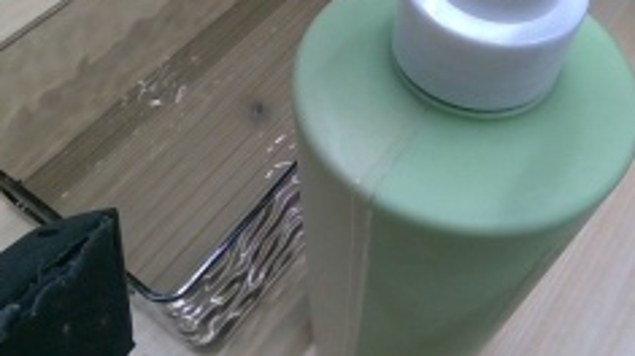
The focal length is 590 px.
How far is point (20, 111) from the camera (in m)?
0.300
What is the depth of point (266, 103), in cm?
35.7
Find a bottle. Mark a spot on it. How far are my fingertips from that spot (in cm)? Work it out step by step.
Where the fingertips would meet: pixel (409, 238), depth ≈ 11.4 cm
Bottle: pixel (468, 103), depth ≈ 11.8 cm
Forward = object depth − fingertip depth = 11.8 − 11.4 = 0.4 cm
Right of the fingertips ≈ 1.2 cm
Down from the fingertips ≈ -2.7 cm
Total distance = √(forward² + right² + down²) = √(0.4² + 1.2² + (-2.7)²) = 3.0 cm
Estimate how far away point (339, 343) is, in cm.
21.6
